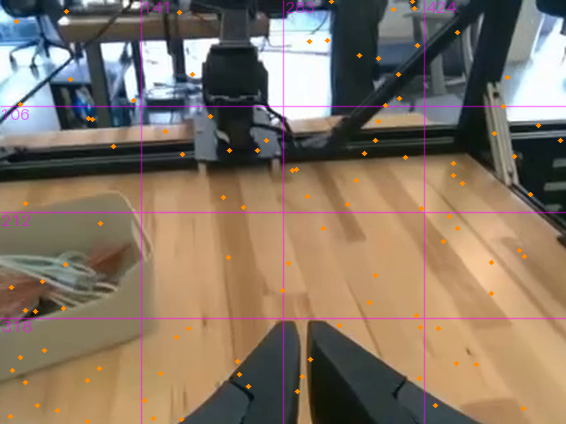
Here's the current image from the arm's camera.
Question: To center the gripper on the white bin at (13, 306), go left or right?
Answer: Left

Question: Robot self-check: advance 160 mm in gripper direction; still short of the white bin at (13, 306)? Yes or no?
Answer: Yes

